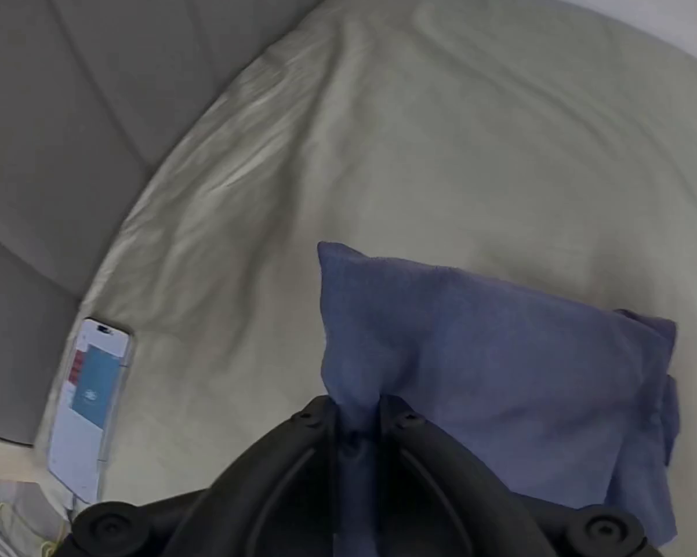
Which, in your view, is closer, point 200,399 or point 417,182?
point 200,399

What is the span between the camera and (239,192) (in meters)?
0.29

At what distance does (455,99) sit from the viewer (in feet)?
1.06

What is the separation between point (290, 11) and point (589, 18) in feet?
2.31

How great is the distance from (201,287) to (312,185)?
0.13 metres

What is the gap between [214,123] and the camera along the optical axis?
0.35m

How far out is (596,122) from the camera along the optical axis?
292 millimetres

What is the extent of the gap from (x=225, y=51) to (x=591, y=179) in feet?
1.55

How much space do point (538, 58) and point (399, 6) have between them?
0.31 metres

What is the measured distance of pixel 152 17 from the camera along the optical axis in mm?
228

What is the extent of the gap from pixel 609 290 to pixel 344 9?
66.4 cm

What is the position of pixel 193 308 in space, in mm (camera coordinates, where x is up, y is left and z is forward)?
(-24, 120, 239)

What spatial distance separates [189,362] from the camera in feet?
0.72

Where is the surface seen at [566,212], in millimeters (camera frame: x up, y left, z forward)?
(55, -189, 242)

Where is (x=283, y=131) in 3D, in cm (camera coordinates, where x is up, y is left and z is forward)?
(15.4, 7.0, 32.2)

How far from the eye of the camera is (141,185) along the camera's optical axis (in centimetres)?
30.0

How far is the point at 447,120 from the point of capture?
0.30 m

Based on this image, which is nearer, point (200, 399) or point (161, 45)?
point (200, 399)

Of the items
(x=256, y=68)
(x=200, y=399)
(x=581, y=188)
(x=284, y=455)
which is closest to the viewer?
(x=284, y=455)

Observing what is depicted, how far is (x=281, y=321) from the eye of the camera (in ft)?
0.74

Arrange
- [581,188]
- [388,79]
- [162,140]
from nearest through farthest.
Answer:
[581,188], [162,140], [388,79]

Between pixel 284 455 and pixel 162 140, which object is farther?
pixel 162 140

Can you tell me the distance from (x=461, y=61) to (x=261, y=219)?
34.4cm
